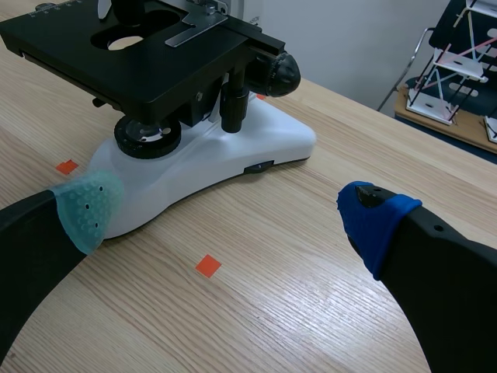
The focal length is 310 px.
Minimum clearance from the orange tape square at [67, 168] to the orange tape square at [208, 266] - 19.6 centimeters
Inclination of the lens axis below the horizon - 52 degrees
